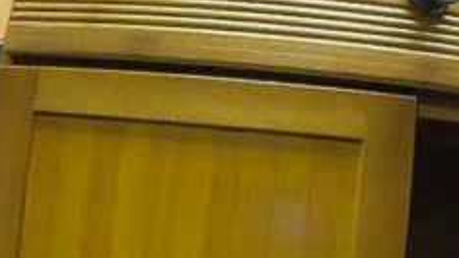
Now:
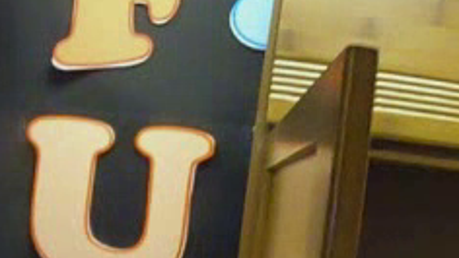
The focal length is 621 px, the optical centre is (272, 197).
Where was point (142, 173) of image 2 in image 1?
hidden
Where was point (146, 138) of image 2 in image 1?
hidden
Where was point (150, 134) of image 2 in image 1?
hidden
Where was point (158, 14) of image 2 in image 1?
out of view
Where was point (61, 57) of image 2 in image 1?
out of view
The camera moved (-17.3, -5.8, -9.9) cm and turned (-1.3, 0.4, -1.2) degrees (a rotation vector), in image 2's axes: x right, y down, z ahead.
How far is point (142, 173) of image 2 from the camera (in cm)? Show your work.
Same point in image 1: hidden, so can't triangulate
Estimated depth ~ 101.0 cm
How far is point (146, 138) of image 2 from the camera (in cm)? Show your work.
Same point in image 1: hidden, so can't triangulate
Estimated depth ~ 101.2 cm
